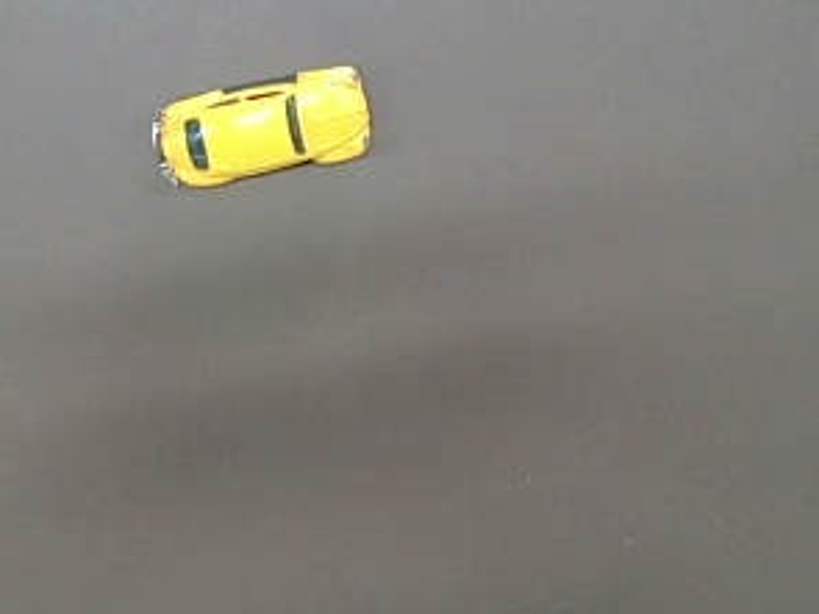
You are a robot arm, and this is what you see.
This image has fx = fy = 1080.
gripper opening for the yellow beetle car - 0.045 metres
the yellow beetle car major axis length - 0.108 metres
